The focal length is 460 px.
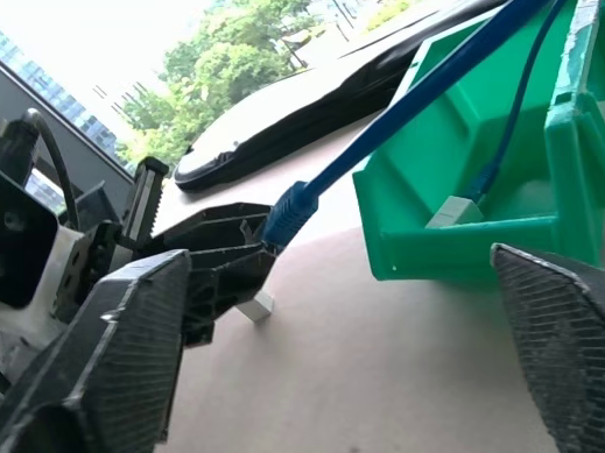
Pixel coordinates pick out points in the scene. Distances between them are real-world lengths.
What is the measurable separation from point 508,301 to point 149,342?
7.2cm

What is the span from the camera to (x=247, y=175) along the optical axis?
2.103ft

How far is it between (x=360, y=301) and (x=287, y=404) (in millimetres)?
80

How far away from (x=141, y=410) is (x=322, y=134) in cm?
51.0

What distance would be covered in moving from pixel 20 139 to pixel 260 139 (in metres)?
0.431

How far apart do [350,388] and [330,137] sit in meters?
0.338

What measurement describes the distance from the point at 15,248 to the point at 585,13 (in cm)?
28.3

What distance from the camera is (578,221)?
0.606 feet

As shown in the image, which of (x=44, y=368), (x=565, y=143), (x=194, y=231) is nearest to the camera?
(x=44, y=368)

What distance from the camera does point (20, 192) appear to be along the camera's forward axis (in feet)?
0.578

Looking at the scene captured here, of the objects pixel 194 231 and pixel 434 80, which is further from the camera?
pixel 194 231

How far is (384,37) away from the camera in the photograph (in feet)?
1.975

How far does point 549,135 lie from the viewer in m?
0.179

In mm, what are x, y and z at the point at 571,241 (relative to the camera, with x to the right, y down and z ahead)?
(111, 6, 189)

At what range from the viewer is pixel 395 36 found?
1.806ft

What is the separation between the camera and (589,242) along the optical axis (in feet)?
0.609

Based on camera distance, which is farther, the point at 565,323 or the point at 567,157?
the point at 567,157

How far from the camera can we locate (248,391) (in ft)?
1.058

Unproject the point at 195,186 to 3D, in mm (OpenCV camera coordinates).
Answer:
(-165, -61, 703)

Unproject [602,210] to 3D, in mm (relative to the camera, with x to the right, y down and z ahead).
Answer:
(141, -8, 216)

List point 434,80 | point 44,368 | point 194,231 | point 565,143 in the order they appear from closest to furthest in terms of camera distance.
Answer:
point 44,368, point 434,80, point 565,143, point 194,231

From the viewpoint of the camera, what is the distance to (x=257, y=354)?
1.126 ft
